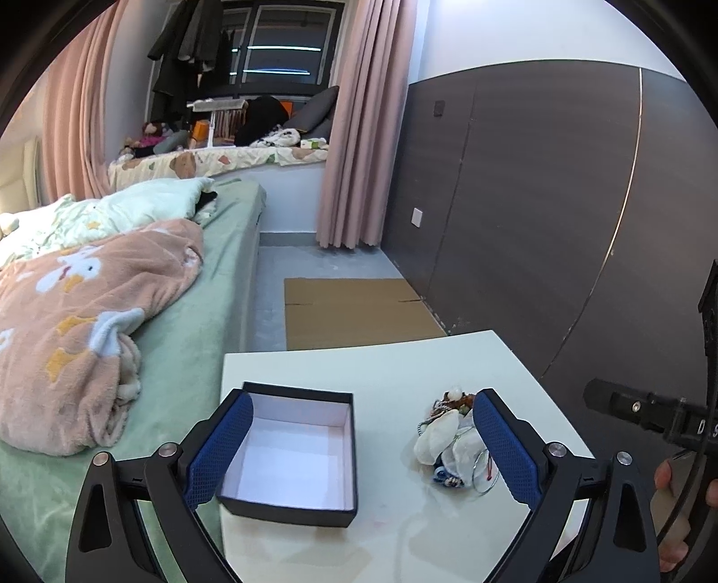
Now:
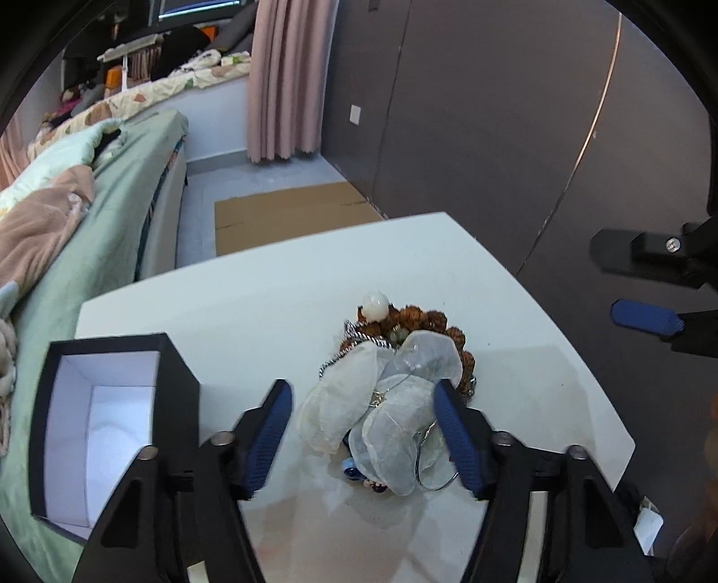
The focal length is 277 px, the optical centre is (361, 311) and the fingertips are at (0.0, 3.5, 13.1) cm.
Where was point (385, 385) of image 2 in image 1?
[460, 431]
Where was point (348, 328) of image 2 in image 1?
[437, 404]
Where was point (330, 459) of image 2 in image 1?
[424, 473]
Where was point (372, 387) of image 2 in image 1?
[455, 431]
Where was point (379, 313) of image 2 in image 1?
[457, 396]
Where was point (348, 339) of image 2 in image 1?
[438, 409]
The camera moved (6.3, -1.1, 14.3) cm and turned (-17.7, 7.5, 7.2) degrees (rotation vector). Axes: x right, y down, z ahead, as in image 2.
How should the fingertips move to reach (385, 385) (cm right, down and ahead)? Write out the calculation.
Same point in image 1: (460, 431)
Lens distortion: too large to triangulate
Depth ~ 13.6 cm
Right of the camera = (x - centre x) * depth / focal length = (385 - 361) * 13.6 / 277 = 1.2 cm
Down from the camera = (y - centre y) * depth / focal length = (385 - 311) * 13.6 / 277 = 3.6 cm
From the fingertips = (right, down, depth) - fingertips = (1.2, 3.6, 13.6) - (0.0, 3.5, 13.1) = (1.2, 0.1, 0.5) cm
Between the fingers? yes
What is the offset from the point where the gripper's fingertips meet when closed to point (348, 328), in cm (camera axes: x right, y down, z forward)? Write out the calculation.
Same point in image 1: (437, 404)
Lens distortion: too large to triangulate
Depth ~ 17.6 cm
Right of the camera = (x - centre x) * depth / focal length = (348 - 361) * 17.6 / 277 = -0.8 cm
Down from the camera = (y - centre y) * depth / focal length = (328 - 311) * 17.6 / 277 = 1.1 cm
From the fingertips = (right, down, depth) - fingertips = (-0.8, 1.1, 17.6) - (0.0, 3.5, 13.1) = (-0.8, -2.4, 4.5) cm
Between the fingers? no
